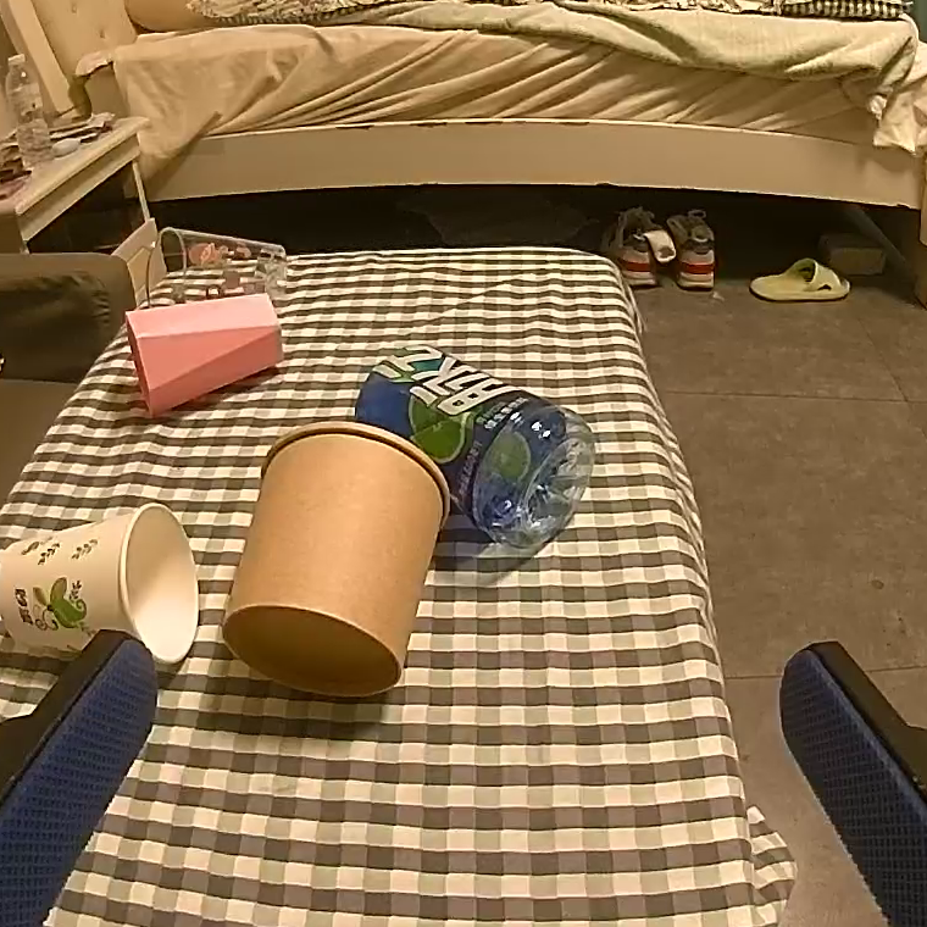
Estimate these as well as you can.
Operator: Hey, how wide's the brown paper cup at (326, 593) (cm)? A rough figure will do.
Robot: 7 centimeters
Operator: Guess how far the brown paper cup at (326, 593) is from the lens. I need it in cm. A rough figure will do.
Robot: 26 centimeters
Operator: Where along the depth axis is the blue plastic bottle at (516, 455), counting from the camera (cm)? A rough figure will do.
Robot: 34 centimeters
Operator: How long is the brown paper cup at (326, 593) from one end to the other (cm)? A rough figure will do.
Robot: 11 centimeters
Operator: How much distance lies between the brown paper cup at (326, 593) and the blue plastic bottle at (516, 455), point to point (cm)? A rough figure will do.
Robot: 12 centimeters
